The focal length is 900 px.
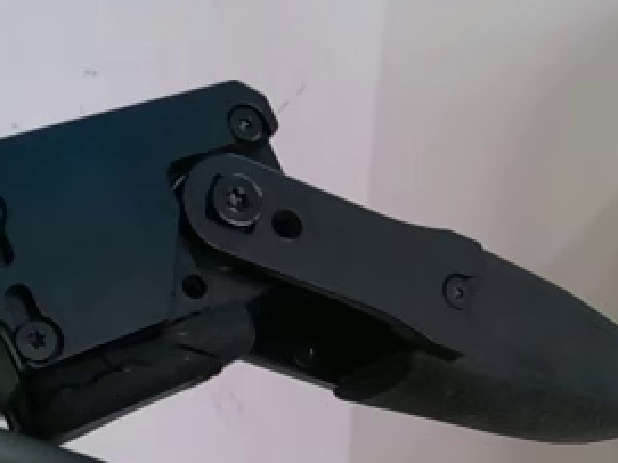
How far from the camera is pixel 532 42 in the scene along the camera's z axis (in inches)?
34.62

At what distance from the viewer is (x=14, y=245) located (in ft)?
0.26

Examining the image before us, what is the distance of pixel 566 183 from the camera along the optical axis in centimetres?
79.5

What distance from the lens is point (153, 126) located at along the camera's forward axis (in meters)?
0.09

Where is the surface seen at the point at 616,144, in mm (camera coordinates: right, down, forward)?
(269, -74, 800)

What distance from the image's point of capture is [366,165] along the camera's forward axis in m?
0.82

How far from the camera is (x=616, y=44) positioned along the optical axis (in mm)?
850

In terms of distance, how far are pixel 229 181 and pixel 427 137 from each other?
30.72 inches

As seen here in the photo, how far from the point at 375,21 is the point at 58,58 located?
59.1 cm

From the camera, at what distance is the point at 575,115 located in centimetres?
82.6

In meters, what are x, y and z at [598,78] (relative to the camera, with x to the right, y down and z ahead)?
(0.263, -0.137, 0.837)

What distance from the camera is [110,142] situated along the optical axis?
0.288 feet

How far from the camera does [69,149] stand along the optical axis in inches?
3.37

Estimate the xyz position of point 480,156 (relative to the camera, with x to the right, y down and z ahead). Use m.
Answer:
(0.155, -0.067, 0.833)

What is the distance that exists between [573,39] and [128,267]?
0.84 m
